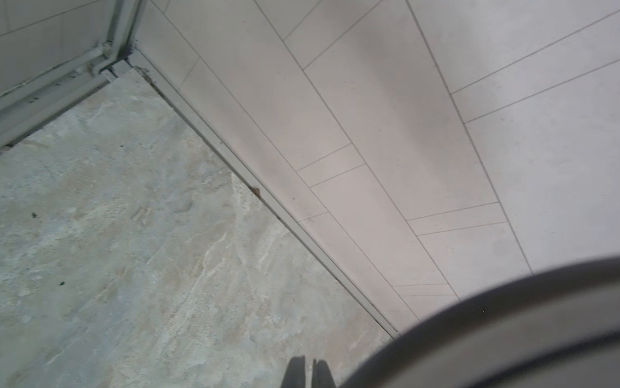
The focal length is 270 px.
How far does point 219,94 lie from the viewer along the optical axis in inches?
17.00

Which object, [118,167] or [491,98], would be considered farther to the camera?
[118,167]

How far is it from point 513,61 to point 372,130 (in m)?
0.155

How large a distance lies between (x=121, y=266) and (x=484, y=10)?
0.456m

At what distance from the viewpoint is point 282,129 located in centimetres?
43.1

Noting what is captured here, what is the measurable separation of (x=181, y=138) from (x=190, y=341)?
0.276 metres

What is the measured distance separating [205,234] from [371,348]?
0.460 m

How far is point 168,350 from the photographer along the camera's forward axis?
0.341 m

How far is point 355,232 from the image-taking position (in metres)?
0.530

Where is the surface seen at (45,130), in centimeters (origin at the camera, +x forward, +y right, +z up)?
(31.2, -30.3, 6.8)

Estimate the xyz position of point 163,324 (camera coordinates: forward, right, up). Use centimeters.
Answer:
(34.4, -19.1, -15.8)

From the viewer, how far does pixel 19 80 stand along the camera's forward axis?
1.084ft

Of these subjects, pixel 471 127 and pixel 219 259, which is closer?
pixel 471 127

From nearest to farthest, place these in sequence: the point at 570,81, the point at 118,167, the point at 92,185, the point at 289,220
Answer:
1. the point at 570,81
2. the point at 92,185
3. the point at 118,167
4. the point at 289,220

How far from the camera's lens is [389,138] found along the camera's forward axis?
37.2cm

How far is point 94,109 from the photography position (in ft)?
1.154

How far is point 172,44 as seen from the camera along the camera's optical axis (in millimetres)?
403

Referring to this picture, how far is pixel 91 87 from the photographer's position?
1.184 ft

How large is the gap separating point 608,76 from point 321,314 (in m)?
0.490

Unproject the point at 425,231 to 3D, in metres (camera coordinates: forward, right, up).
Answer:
(0.458, 0.191, -0.060)

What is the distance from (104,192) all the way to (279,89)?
254 mm

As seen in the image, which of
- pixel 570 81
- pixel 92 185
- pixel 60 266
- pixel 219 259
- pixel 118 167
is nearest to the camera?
pixel 570 81
